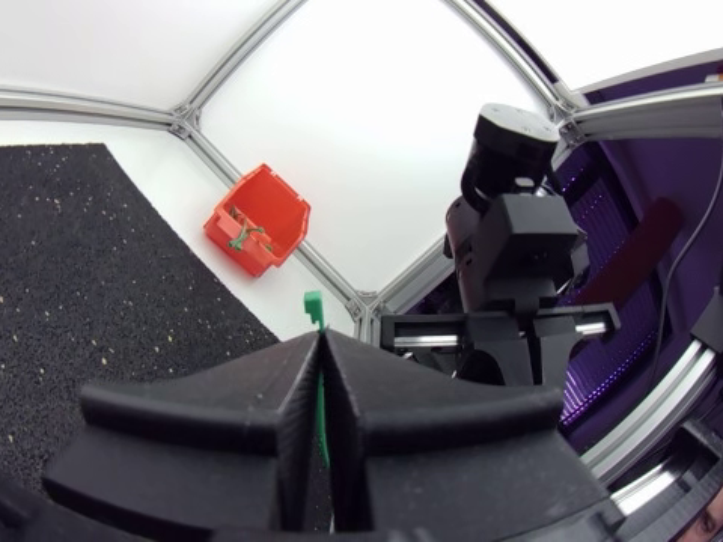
which nearer point [198, 234] vs point [467, 253] - Point [467, 253]
point [98, 286] depth from viewpoint - 27 cm
farther target (point [94, 107], point [297, 264]) - Point [297, 264]
point [137, 27] camera depth - 39 cm
depth reading for point [73, 307] - 23 cm
point [198, 234] to point [98, 286] straight line - 27 cm
